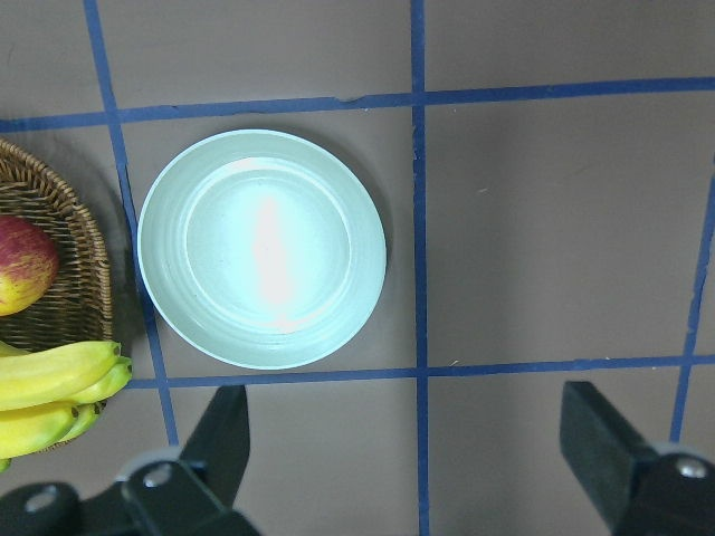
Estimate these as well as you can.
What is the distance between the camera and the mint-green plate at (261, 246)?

About 42.8 cm.

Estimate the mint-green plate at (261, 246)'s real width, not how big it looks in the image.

About 19.3 cm.

